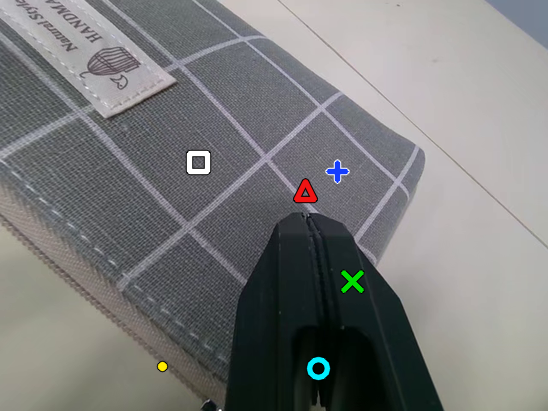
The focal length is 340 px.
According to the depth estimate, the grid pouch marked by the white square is 10 cm from the camera.
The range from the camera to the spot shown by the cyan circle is 6 cm.
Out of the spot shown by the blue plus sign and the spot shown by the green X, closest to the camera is the spot shown by the green X.
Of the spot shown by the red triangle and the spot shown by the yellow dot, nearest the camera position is the spot shown by the yellow dot.
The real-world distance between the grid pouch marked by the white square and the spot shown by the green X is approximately 6 cm.
